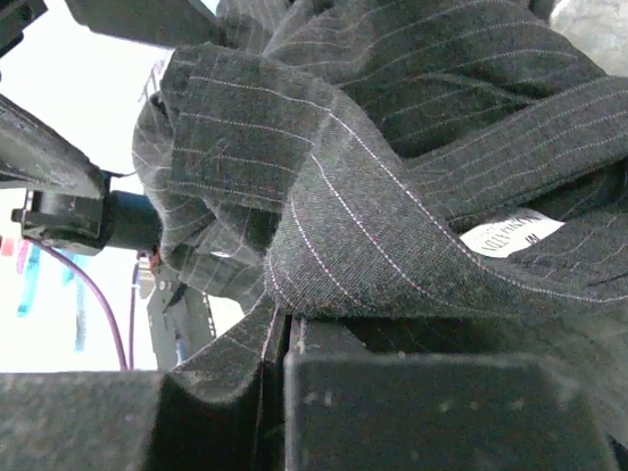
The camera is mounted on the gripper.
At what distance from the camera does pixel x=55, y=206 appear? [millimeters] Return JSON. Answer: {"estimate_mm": 464}
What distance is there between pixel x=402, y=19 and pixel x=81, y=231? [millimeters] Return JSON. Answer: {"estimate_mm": 388}
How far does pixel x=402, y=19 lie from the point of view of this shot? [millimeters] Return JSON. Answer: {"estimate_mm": 209}
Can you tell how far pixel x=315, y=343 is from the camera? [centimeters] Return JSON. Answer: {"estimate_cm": 9}
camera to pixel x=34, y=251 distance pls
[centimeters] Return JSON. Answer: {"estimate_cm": 89}
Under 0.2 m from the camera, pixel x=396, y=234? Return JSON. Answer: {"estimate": true}
